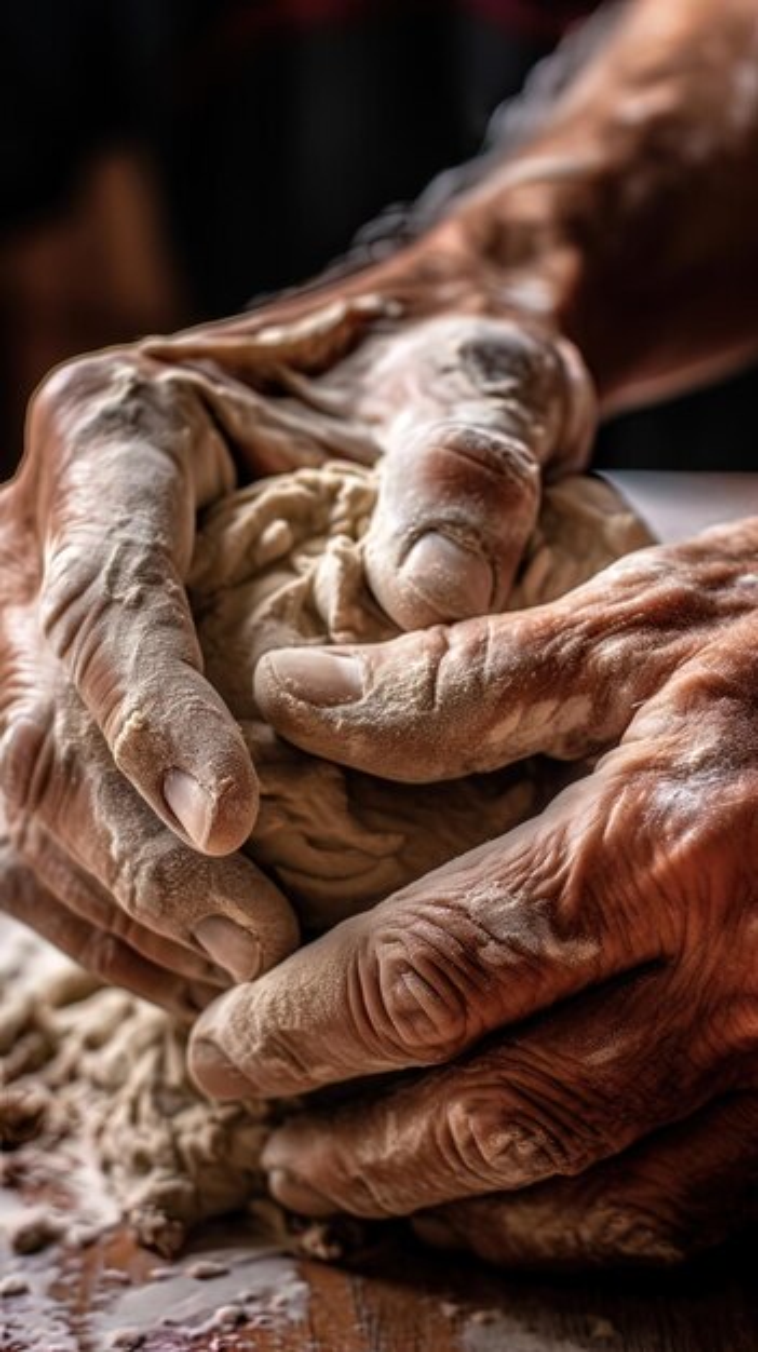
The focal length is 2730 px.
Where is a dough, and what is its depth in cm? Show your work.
Position in the image: (320, 601)
Edges: (342, 916), (376, 476)
Span in pixels = sqrt((376 - 342)^2 + (916 - 476)^2) = 441 px
True span ≈ 8.5 cm
Depth = focal length * true span / span in pixels = 2730 * 8.5 / 441 = 52.6 cm
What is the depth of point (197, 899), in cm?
49.2
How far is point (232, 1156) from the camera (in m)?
0.536
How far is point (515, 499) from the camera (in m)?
0.526
